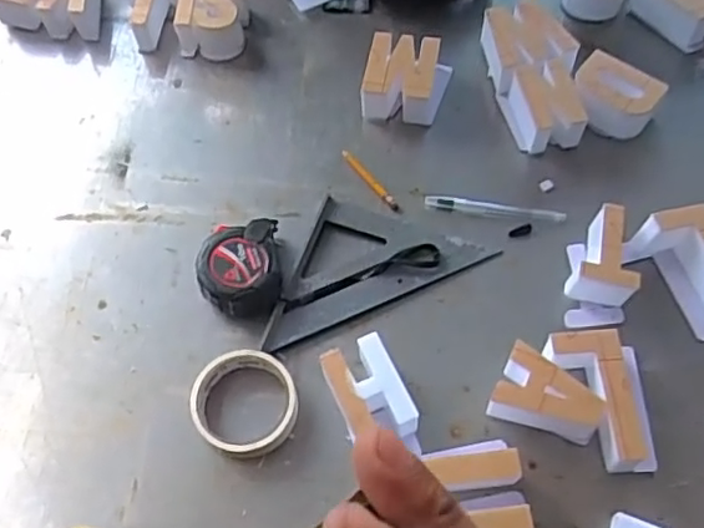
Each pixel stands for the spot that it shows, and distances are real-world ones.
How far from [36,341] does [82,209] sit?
0.493 ft

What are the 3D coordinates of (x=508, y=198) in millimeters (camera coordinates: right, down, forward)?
(161, -67, 765)

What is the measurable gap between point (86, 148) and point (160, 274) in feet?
0.64

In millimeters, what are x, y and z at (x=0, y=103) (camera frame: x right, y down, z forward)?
(-413, -188, 860)

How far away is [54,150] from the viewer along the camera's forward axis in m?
0.82

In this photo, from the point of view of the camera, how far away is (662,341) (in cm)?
68.2

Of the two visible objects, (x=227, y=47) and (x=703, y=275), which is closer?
(x=703, y=275)

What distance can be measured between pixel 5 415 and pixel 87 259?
17.0 centimetres

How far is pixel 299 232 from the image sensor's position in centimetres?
73.7

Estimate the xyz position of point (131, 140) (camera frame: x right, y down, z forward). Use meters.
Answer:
(-0.246, -0.138, 0.819)

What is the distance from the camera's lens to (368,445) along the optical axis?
17.5cm

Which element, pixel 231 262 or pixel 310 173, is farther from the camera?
pixel 310 173

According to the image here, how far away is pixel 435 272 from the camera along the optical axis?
0.72 metres

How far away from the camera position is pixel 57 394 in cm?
67.7

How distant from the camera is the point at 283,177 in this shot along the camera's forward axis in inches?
30.59

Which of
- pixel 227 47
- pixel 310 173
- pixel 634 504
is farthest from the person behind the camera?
pixel 227 47

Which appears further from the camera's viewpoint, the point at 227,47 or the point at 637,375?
the point at 227,47

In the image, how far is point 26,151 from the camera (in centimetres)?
81.8

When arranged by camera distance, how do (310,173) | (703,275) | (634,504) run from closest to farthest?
(634,504), (703,275), (310,173)

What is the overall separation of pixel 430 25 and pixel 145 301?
45.9cm

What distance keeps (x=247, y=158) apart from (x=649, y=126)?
1.434 ft

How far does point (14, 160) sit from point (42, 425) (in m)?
0.32

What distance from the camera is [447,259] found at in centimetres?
72.4
